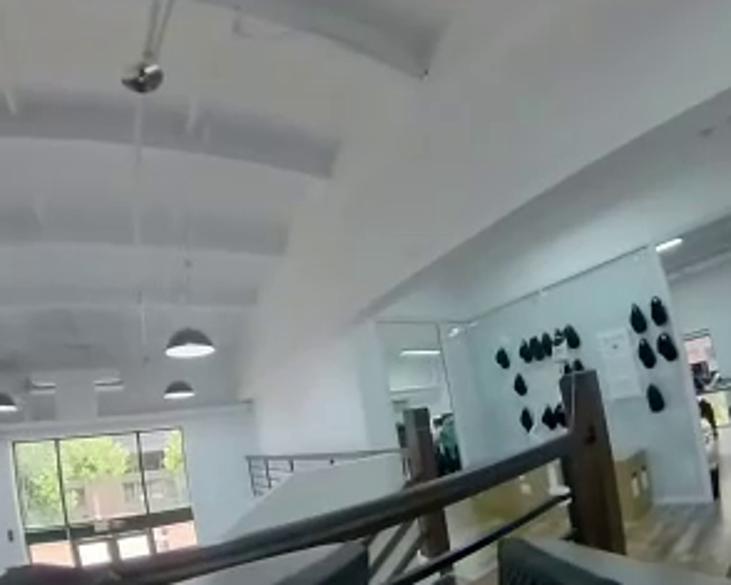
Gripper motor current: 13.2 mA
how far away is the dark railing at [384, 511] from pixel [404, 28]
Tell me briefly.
Straight line: 2.81 meters.

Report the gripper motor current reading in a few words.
13.2 mA

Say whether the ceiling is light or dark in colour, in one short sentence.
The ceiling is light in colour.

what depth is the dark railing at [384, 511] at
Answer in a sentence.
It's roughly 0.83 meters from the lens.

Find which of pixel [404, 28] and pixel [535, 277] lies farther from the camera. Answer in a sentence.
The more distant is pixel [535, 277].

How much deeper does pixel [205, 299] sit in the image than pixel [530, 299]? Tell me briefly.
Estimated 1.41 meters.

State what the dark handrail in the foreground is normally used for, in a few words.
Holding on and preventing falls

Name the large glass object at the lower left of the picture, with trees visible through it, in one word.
Window

